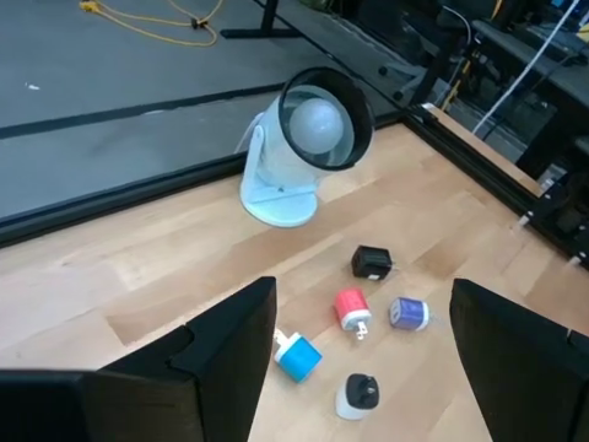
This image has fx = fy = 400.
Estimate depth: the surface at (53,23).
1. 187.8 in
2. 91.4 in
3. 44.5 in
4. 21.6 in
2
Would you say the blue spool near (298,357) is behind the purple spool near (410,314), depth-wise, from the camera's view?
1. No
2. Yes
1
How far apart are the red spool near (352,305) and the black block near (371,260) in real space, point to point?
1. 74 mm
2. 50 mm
1
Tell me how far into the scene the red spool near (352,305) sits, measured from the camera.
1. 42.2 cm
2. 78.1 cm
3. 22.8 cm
1
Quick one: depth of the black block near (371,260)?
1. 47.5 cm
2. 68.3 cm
1
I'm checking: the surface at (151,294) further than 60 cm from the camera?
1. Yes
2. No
2
